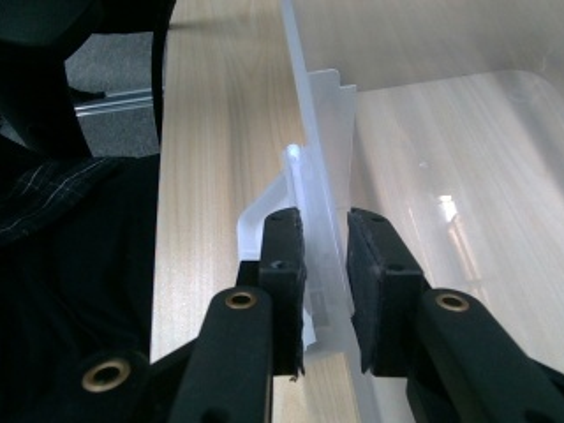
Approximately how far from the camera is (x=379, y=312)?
7.8cm

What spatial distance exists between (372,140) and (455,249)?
8.8cm

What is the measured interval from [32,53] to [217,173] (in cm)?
18.0

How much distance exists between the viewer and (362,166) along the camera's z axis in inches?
9.55

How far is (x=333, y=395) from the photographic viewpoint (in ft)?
0.58

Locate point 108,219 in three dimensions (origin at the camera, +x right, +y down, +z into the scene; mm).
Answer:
(-141, 7, 313)

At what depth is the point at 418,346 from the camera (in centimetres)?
7.4

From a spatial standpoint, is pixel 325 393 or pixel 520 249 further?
pixel 520 249

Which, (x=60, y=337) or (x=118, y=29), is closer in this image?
(x=60, y=337)

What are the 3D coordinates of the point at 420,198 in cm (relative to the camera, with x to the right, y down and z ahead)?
(8.2, -0.8, 22.6)

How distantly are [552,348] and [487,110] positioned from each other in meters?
0.15

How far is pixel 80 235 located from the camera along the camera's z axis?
1.000ft

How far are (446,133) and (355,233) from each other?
0.18 metres

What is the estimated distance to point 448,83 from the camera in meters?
0.27

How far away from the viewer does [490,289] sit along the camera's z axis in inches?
7.65

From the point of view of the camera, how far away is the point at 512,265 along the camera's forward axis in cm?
20.0

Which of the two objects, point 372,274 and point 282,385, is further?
point 282,385
